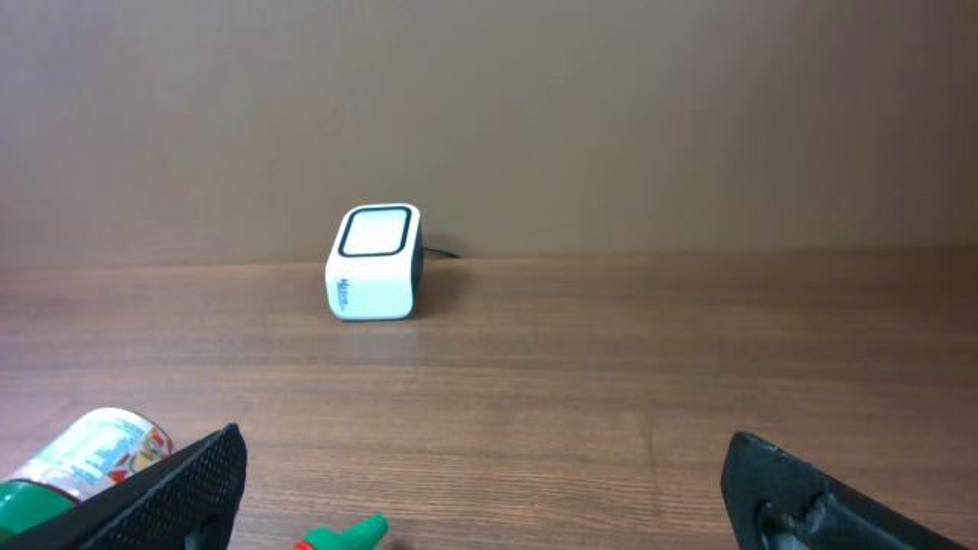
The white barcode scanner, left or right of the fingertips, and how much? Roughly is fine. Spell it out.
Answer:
One hundred thirteen millimetres to the left
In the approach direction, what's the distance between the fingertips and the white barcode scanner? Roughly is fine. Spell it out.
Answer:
Three hundred eighty-six millimetres
